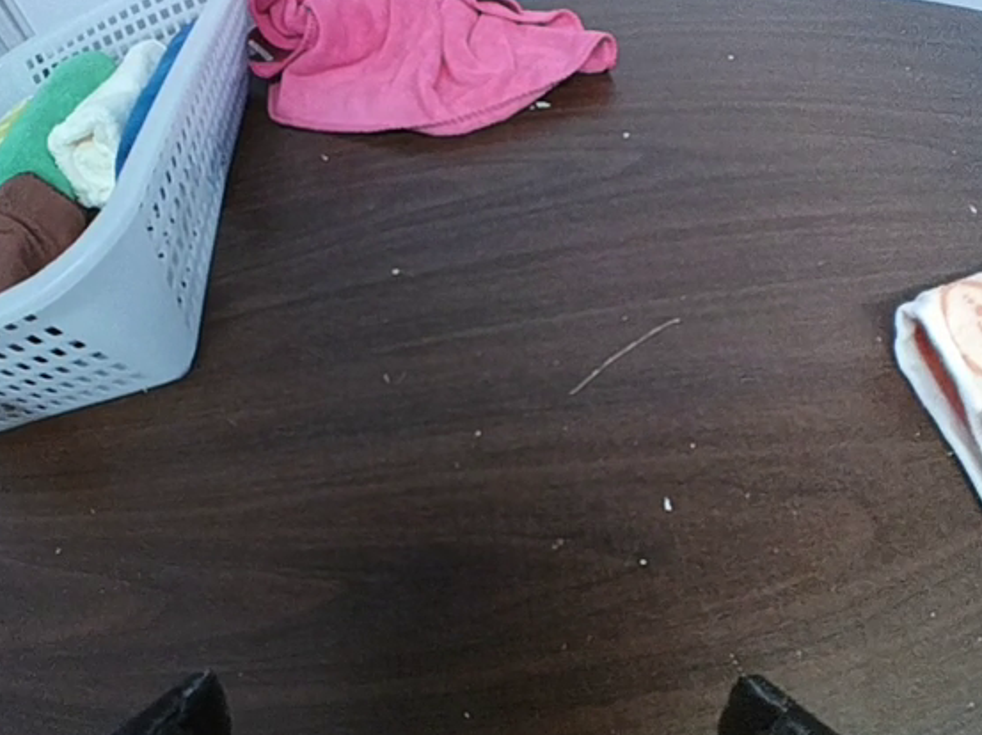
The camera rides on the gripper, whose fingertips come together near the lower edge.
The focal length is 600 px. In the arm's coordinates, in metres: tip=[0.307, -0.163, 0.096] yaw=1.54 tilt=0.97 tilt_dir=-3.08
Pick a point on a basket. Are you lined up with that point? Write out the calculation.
Basket: at (100, 329)
Going straight down, the gripper lands at: (511, 727)
Offset right in the picture ≈ -0.142 m
Offset up in the picture ≈ 0.120 m
Picture right, in the arm's axes = (cos(yaw), sin(yaw)) = (cos(1.54), sin(1.54)) = (0.031, 1.000)
Picture up, in the arm's axes = (-sin(yaw), cos(yaw)) = (-1.000, 0.031)
Move = offset right × picture right + offset up × picture up = -0.142 × (0.031, 1.000) + 0.120 × (-1.000, 0.031) = (-0.124, -0.138) m
Goal = tip + move = (0.307, -0.163) + (-0.124, -0.138) = (0.183, -0.301) m
Length of the move = √((-0.124)² + (-0.138)²) = 0.186 m
Lined up (within 0.02 m)? 0.186 ≥ 0.02, so no
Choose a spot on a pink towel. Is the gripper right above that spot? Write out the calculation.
Pink towel: at (435, 55)
Going straight down, the gripper lands at: (511, 727)
Offset right in the picture ≈ -0.030 m
Offset up in the picture ≈ 0.338 m
Picture right, in the arm's axes = (cos(yaw), sin(yaw)) = (cos(1.54), sin(1.54)) = (0.031, 1.000)
Picture up, in the arm's axes = (-sin(yaw), cos(yaw)) = (-1.000, 0.031)
Move = offset right × picture right + offset up × picture up = -0.030 × (0.031, 1.000) + 0.338 × (-1.000, 0.031) = (-0.339, -0.020) m
Goal = tip + move = (0.307, -0.163) + (-0.339, -0.020) = (-0.032, -0.183) m
Length of the move = √((-0.339)² + (-0.020)²) = 0.340 m
Lined up (within 0.02 m)? 0.340 ≥ 0.02, so no
